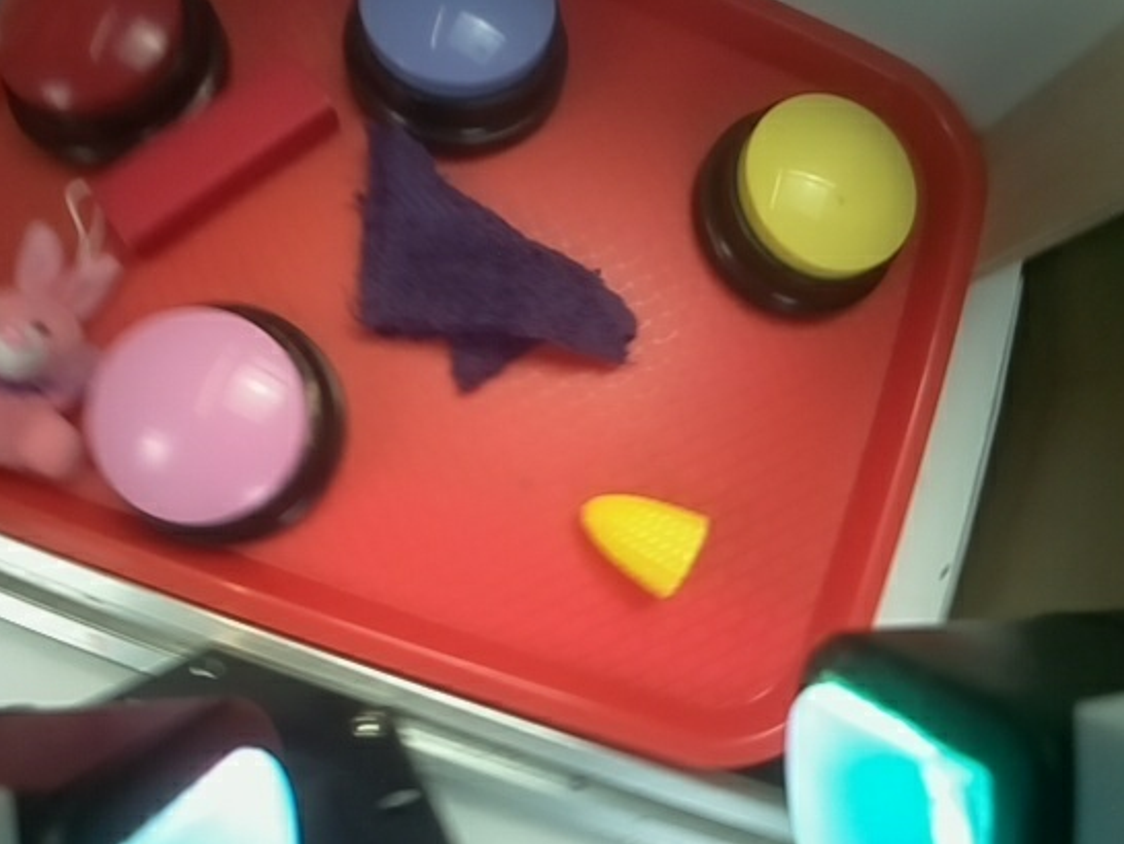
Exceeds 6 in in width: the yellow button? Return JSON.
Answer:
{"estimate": false}
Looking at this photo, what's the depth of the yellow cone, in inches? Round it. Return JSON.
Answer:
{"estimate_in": 9}
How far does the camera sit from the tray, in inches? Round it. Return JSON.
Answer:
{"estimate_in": 10}
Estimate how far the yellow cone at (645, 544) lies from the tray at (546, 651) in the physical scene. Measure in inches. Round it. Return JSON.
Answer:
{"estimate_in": 2}
